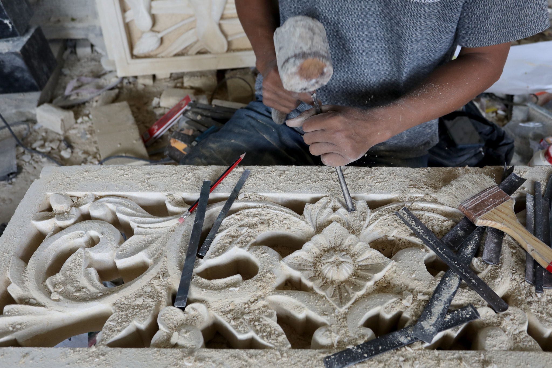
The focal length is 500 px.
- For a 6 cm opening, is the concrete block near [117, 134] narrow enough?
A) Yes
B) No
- B
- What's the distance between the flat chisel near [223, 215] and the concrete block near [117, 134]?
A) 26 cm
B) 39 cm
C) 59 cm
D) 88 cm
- D
